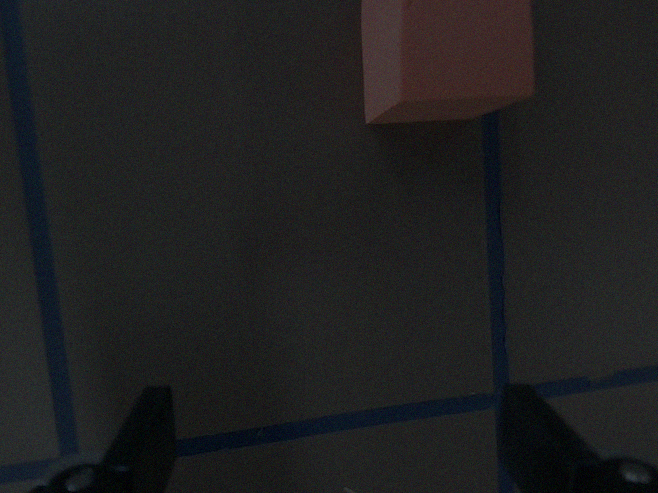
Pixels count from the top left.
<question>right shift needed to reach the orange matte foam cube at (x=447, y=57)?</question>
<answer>yes</answer>
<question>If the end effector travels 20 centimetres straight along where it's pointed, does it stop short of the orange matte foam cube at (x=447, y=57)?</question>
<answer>no</answer>
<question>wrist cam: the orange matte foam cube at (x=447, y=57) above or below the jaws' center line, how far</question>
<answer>up by 11.2 centimetres</answer>
